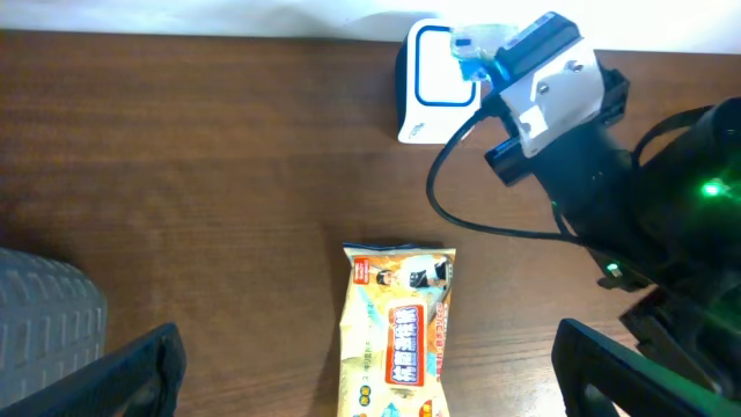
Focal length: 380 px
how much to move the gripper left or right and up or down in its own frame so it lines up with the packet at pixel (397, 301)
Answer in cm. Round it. Move the gripper 3 cm right and 20 cm down.
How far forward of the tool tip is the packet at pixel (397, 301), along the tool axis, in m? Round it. About 0.26 m, forward only.
